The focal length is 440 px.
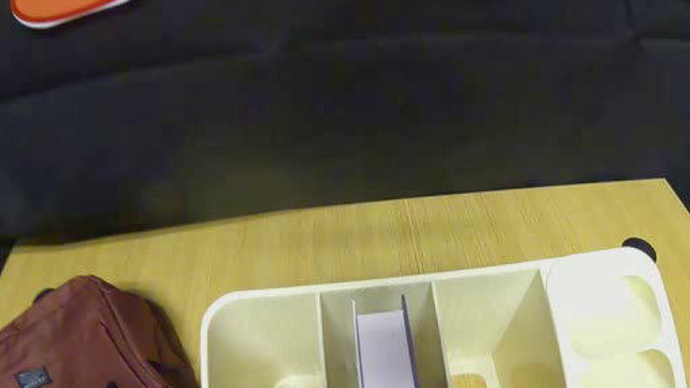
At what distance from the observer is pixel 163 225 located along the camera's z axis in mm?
555

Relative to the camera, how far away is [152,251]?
21.72 inches

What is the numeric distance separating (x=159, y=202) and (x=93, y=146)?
131 millimetres

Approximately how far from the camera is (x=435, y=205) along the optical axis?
55.6 cm

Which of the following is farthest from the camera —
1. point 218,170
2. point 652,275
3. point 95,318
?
point 218,170

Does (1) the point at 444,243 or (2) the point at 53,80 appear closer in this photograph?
(2) the point at 53,80

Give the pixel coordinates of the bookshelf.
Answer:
(437,384)

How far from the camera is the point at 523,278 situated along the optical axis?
28.4cm

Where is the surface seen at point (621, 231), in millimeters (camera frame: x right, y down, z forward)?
(382, 49, 506)

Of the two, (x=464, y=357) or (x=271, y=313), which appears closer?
(x=271, y=313)

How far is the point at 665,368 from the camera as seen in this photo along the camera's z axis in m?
0.23

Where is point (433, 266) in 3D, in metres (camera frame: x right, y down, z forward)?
(0.103, 0.095, 0.489)

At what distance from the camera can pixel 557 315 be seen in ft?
0.85

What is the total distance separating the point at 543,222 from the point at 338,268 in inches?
10.83

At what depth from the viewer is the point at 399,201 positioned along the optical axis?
22.32 inches

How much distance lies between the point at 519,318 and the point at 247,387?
0.771ft

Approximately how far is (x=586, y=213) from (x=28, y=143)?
70.5cm

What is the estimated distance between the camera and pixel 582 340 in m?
0.25
